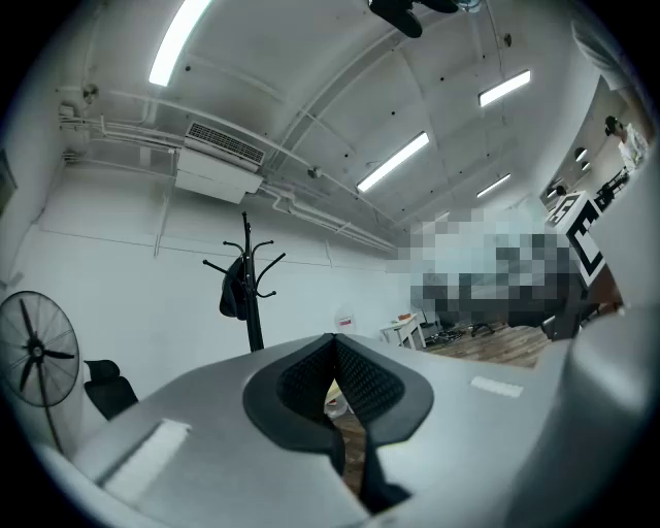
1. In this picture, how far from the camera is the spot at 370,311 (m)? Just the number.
3.08
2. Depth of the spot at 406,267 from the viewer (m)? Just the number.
4.78
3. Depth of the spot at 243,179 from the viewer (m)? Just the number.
1.50
